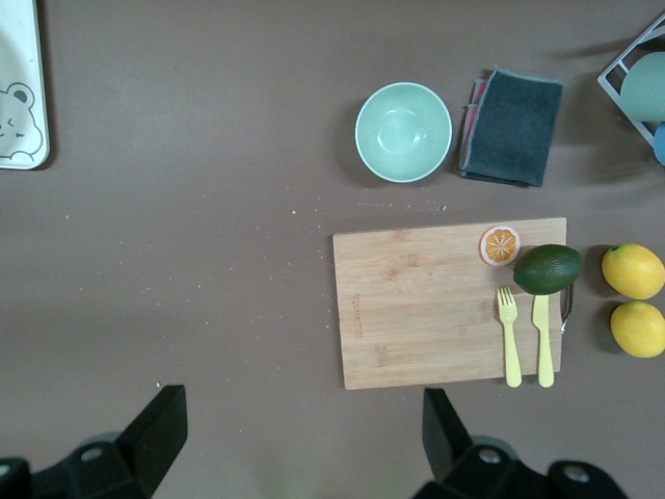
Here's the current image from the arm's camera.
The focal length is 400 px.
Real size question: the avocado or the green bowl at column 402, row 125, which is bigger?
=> green bowl
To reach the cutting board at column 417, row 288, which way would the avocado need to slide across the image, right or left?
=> left
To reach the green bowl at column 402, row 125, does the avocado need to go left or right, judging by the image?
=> left
